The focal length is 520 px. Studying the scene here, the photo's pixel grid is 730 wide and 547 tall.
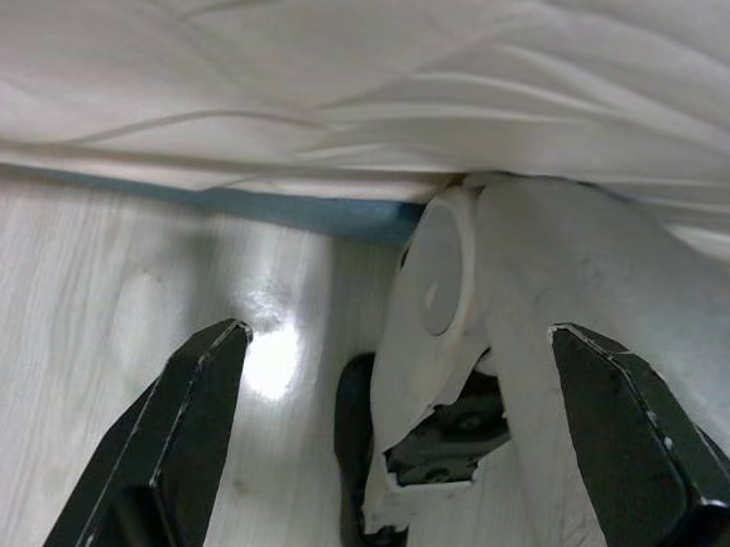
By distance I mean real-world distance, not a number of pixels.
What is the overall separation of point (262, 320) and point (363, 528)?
227mm

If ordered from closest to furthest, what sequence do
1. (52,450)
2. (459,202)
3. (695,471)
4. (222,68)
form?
(695,471) < (222,68) < (459,202) < (52,450)

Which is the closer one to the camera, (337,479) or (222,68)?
(222,68)

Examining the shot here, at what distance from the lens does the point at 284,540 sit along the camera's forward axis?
1.693ft

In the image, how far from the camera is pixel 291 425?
0.523 m

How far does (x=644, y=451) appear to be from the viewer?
0.076 meters

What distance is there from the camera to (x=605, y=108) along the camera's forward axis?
153mm

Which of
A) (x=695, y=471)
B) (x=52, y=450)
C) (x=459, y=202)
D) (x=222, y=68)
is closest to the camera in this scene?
(x=695, y=471)

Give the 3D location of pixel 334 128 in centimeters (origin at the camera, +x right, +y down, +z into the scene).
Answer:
(-1.2, -5.6, 19.7)

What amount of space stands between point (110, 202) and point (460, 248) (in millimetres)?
410

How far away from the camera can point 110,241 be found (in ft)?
1.671

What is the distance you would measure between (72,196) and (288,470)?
1.137 ft

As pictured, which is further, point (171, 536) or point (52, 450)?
point (52, 450)

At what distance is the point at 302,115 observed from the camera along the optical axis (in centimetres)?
18.9

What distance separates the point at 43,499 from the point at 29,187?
0.299 meters

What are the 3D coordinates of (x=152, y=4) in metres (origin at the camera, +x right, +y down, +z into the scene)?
(-0.056, -0.070, 0.134)

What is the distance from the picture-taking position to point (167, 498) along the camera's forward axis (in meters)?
0.071

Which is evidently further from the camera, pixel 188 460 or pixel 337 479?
pixel 337 479

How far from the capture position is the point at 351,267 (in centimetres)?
54.3

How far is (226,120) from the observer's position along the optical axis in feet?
0.654

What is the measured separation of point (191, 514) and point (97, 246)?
49.3cm

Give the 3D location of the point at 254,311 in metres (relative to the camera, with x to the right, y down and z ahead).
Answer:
(-0.113, 0.038, 0.528)
